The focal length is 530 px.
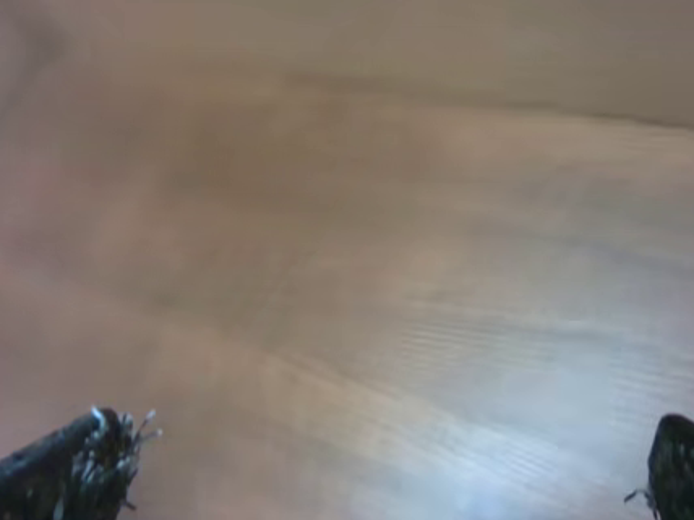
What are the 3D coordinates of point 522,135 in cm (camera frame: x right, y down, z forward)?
(21.3, -15.0, 61.2)

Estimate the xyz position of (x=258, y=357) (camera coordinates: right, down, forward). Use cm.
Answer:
(-9.8, 11.0, 61.4)

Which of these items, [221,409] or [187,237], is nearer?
[221,409]

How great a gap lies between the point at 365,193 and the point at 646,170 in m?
0.323

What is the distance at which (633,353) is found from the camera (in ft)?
1.571

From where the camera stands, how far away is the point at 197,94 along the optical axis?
0.833 meters

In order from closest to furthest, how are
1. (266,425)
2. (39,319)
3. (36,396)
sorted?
(266,425) → (36,396) → (39,319)

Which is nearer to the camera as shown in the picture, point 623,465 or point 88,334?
point 623,465

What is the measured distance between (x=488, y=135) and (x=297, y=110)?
277 millimetres

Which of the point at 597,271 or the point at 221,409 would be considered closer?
the point at 597,271

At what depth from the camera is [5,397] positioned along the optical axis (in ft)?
2.348

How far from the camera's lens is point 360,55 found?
0.670 metres

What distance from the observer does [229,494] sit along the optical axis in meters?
0.563

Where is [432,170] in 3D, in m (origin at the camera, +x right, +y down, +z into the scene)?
(0.105, -0.109, 0.635)

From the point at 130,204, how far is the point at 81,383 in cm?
25.2

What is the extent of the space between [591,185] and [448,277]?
7.46 inches

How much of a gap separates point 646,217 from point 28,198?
2.883ft

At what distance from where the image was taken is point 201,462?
587 mm

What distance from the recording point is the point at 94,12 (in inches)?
32.96

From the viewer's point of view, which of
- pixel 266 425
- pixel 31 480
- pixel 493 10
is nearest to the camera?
pixel 31 480

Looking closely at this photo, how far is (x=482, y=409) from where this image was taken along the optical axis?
1.666 ft

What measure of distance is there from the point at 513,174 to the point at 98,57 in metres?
0.771

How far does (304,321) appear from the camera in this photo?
2.010ft
